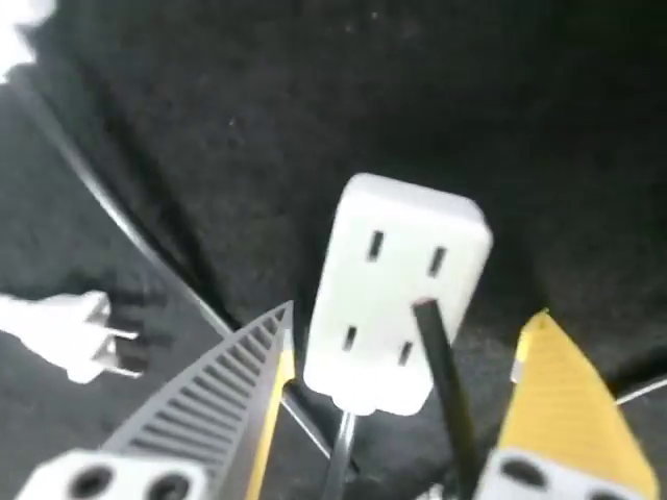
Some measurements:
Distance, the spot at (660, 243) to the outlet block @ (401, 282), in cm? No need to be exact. 6 centimeters.
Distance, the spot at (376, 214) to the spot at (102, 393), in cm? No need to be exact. 11 centimeters.
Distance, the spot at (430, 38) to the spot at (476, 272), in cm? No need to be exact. 5 centimeters.
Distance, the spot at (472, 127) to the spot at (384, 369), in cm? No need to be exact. 5 centimeters.
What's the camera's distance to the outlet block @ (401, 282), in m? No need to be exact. 0.09 meters.
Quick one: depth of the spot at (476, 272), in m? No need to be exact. 0.09 meters.
